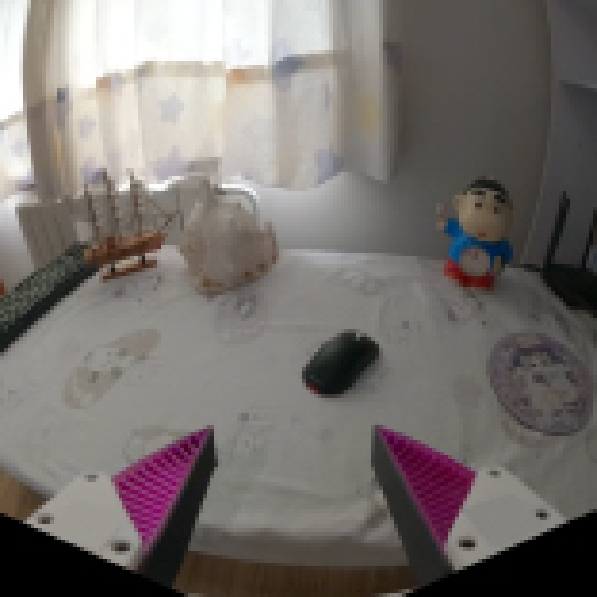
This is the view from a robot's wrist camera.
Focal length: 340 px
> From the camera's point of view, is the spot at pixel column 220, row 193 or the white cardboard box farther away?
No white cardboard box in this image.
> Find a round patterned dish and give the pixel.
column 541, row 380
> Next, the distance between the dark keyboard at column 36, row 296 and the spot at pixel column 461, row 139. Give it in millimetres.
1093
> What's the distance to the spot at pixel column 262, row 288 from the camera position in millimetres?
627
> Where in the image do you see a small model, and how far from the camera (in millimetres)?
column 116, row 231, 609 mm
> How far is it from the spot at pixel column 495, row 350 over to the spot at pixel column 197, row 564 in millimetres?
1081
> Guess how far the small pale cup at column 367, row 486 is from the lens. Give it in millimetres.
Not visible.
